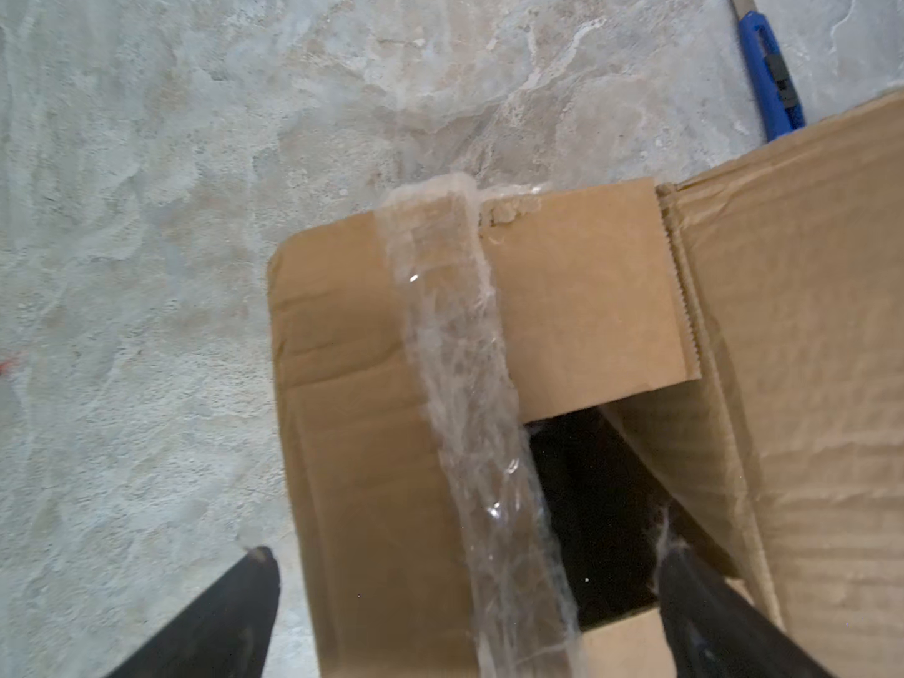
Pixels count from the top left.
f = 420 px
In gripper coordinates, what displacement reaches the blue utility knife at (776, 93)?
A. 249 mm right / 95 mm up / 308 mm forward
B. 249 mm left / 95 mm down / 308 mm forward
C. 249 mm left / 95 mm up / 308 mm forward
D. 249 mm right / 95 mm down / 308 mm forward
A.
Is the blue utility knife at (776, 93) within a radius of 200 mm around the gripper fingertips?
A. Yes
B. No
B.
